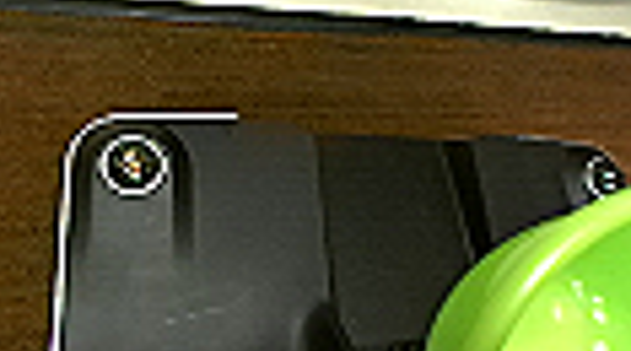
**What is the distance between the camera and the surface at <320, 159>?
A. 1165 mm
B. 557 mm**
B

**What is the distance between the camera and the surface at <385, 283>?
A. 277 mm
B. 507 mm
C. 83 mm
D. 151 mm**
B

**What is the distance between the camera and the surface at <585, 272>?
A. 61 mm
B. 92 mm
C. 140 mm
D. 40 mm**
C

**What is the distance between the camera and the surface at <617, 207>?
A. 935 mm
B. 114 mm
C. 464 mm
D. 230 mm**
B

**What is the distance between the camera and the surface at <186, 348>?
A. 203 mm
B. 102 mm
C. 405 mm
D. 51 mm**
C

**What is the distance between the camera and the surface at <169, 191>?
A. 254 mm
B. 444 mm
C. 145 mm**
B

